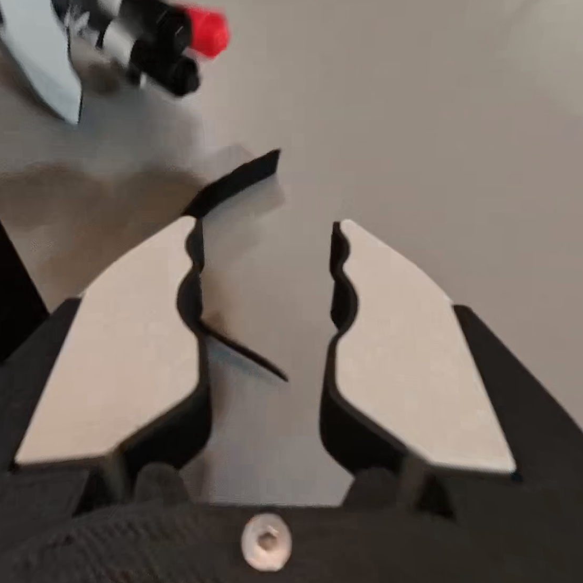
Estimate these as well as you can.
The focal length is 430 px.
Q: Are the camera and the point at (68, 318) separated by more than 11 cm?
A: no
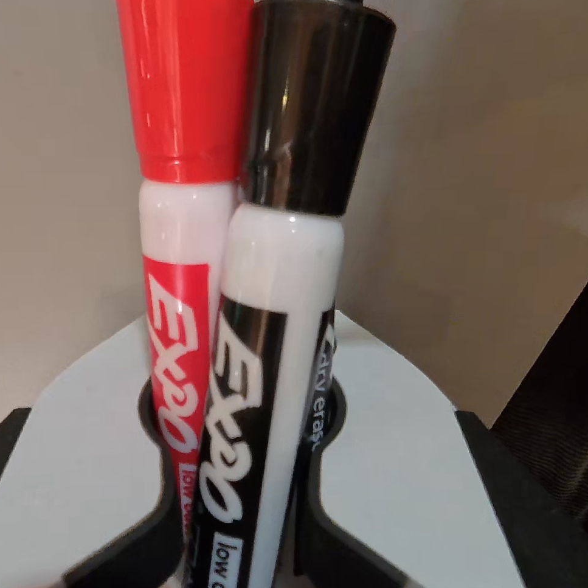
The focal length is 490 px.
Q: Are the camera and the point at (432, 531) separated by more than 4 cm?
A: yes
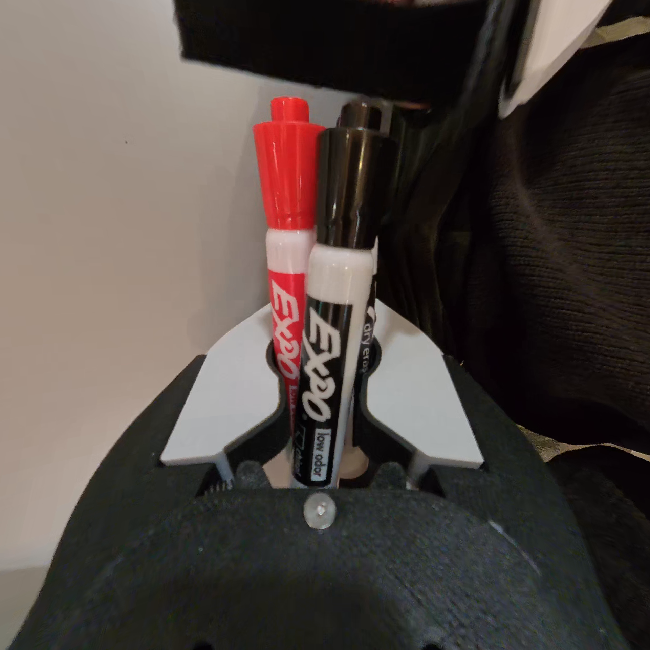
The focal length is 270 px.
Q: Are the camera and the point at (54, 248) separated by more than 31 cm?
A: no
